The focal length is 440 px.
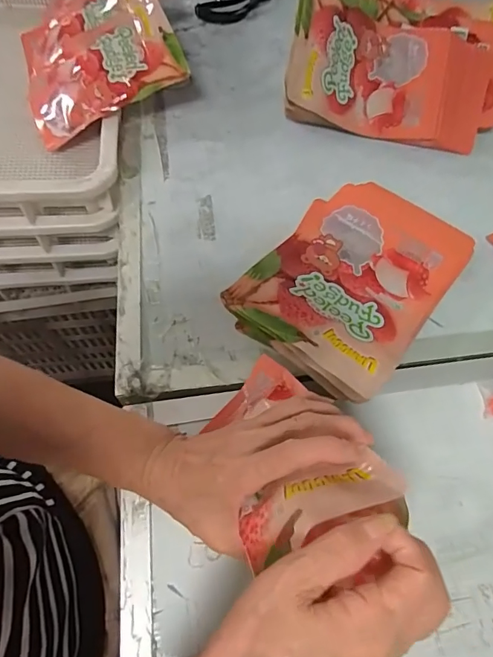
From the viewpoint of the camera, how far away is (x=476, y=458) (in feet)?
1.325

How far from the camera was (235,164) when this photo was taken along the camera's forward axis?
59.6 cm

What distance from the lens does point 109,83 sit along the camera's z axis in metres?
0.592

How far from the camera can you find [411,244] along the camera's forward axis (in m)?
0.488

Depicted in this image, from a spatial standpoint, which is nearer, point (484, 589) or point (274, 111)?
point (484, 589)

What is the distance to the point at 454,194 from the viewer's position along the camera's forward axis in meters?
0.564

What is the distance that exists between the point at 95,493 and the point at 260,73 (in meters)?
0.649

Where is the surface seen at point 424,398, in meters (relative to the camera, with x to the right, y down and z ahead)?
(0.184, 0.071, 0.434)

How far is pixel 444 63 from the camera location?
0.600 m

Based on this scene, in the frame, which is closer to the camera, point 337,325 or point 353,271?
point 337,325

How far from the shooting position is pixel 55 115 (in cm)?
62.1

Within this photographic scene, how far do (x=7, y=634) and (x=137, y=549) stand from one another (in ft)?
0.328

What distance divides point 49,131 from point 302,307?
1.540ft

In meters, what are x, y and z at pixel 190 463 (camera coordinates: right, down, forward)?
(-0.035, 0.090, 0.294)

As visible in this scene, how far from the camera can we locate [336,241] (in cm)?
48.5

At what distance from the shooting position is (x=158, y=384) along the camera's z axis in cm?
44.8

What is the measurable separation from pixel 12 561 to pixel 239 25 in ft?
2.786

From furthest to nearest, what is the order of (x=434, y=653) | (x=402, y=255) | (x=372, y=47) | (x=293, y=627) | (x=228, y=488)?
(x=372, y=47), (x=402, y=255), (x=434, y=653), (x=228, y=488), (x=293, y=627)

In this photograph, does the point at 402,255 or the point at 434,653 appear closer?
the point at 434,653

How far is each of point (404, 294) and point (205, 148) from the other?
13.90 inches

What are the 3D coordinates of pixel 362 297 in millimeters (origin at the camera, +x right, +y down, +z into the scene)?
(126, -33, 456)

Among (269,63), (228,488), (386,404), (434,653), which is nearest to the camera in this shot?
(228,488)

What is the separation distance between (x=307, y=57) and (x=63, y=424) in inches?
20.51
